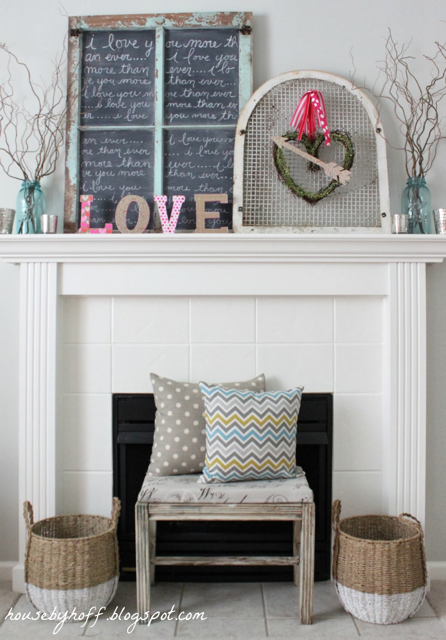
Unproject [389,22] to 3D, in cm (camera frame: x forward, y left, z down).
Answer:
(226, -66, -117)

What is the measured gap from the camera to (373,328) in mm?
2234

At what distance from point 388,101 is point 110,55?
3.67ft

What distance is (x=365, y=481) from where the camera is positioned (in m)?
2.24

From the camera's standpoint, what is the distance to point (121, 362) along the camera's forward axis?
2.24 metres

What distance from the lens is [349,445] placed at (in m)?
2.24

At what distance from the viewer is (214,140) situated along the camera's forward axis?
2.26 m

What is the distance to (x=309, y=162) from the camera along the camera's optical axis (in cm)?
222

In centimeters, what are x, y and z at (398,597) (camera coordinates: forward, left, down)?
(190, -58, 92)

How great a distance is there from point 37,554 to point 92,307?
90cm

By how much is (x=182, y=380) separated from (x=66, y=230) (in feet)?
2.45

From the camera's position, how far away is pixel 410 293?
85.0 inches

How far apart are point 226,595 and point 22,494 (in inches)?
33.9

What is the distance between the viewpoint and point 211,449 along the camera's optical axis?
6.55ft

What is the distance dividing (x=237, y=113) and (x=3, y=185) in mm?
974

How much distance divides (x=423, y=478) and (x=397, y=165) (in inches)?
48.1

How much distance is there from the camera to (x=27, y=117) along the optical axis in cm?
227

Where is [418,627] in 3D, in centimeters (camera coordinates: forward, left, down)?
(192, -66, 103)
